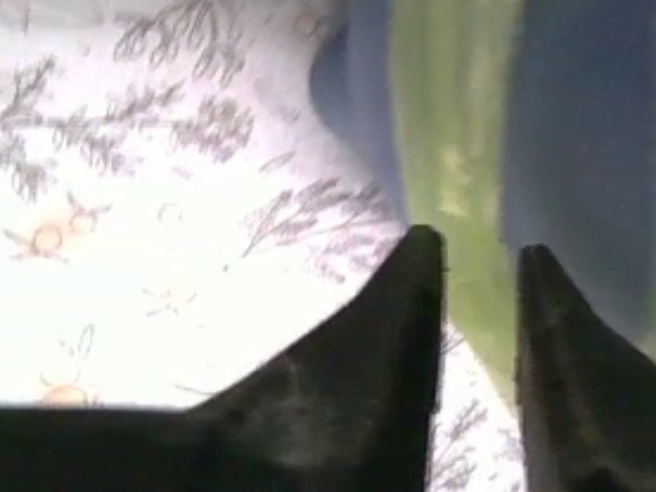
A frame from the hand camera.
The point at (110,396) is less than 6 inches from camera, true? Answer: no
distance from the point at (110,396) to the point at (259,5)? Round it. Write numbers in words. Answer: five inches
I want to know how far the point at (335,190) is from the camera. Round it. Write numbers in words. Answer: eleven inches
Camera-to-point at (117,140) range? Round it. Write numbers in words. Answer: ten inches
